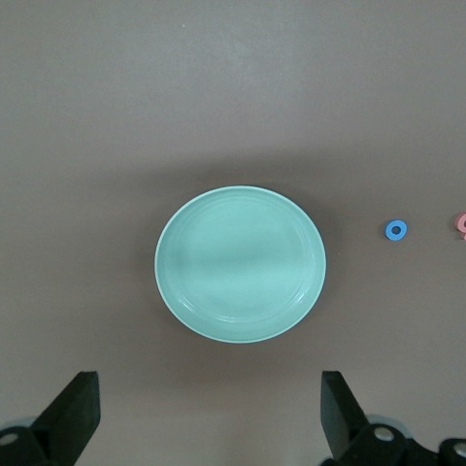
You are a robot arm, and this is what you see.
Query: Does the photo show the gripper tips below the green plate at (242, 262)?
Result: Yes.
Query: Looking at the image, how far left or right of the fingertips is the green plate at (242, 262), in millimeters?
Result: Probably 18 mm right.
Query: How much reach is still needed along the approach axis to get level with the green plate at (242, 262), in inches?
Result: 11.5 in along the approach axis.
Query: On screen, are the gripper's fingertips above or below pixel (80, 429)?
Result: In the photo, the gripper's fingertips are above pixel (80, 429).
